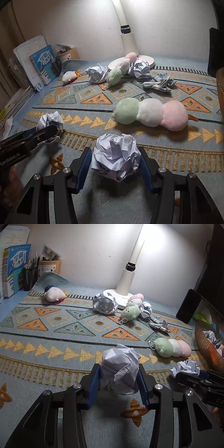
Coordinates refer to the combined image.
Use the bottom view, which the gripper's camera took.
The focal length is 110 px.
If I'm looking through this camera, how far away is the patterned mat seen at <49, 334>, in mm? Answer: 176 mm
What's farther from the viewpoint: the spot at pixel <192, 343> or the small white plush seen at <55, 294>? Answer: the spot at pixel <192, 343>
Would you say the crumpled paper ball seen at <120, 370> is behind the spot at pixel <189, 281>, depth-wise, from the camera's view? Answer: no
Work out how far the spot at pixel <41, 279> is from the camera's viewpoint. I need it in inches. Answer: 10.5 in
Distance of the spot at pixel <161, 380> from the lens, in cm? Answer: 15.8 cm
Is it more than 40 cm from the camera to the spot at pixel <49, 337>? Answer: no
